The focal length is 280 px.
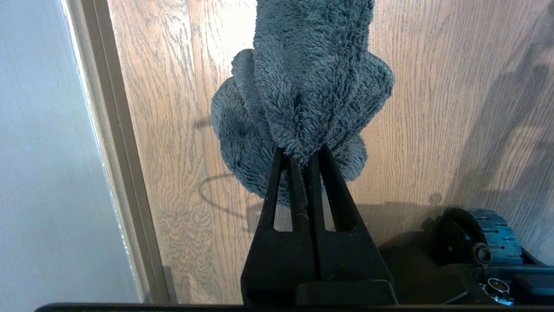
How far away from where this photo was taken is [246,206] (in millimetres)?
581

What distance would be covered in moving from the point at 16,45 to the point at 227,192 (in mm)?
371

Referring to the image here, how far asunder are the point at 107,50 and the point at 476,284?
0.632 metres

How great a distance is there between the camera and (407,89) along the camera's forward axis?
18.95 inches

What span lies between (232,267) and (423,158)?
0.471 m

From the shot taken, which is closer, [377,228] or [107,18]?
[107,18]

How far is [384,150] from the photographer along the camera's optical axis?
528 millimetres

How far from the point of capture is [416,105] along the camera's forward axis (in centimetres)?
49.2

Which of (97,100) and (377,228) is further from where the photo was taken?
(377,228)

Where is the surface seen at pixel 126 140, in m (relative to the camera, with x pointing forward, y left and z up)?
(0.493, 0.267, 0.034)

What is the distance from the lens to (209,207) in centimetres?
58.4

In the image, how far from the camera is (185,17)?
1.434ft

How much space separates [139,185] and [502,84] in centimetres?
67.2

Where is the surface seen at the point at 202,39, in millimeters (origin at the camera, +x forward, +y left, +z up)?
(450, 122, 191)

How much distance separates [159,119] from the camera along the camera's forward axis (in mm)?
507

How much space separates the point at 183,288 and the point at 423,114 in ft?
2.146

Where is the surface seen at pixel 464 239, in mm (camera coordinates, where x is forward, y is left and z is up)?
(482, -317, -137)

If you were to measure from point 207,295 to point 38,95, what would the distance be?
0.551m

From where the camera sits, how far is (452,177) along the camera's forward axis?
54.8 cm

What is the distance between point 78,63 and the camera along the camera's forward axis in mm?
394
